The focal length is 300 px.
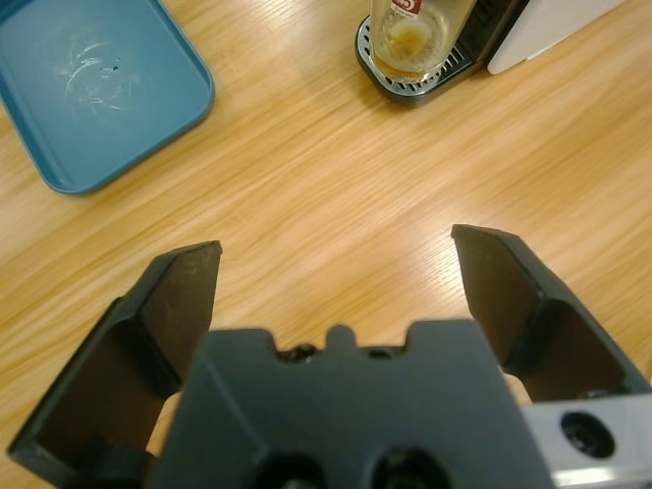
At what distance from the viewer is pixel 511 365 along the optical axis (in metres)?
0.085

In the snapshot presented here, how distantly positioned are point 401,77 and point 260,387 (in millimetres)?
260

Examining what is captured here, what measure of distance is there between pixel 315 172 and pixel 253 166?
0.178 ft

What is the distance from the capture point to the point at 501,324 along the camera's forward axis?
0.290 ft

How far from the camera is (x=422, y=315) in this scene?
252mm

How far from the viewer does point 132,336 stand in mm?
73

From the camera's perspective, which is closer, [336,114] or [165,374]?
[165,374]

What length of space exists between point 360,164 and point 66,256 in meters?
0.264

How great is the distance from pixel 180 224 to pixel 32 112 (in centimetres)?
18.1

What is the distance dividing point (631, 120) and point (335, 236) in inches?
11.40

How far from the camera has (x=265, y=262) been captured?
10.07 inches

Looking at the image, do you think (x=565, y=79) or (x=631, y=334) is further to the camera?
(x=565, y=79)

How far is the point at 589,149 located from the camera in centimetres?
26.3

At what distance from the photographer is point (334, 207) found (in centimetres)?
26.0

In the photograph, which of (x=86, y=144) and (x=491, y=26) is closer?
(x=491, y=26)

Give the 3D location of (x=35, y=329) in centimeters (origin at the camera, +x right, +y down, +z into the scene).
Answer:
(-25.3, 5.5, 25.1)

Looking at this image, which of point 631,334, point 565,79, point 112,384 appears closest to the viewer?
point 112,384

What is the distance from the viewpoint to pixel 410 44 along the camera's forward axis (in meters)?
0.204

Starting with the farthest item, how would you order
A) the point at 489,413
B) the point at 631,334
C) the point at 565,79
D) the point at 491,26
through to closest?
the point at 565,79
the point at 631,334
the point at 491,26
the point at 489,413

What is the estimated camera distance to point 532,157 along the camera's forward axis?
0.863 feet

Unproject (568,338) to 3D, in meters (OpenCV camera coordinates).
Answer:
(0.055, 0.018, 0.071)

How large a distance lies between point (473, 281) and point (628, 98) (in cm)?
31.7

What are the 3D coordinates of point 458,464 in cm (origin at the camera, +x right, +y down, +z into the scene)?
(1.6, 2.6, 3.9)
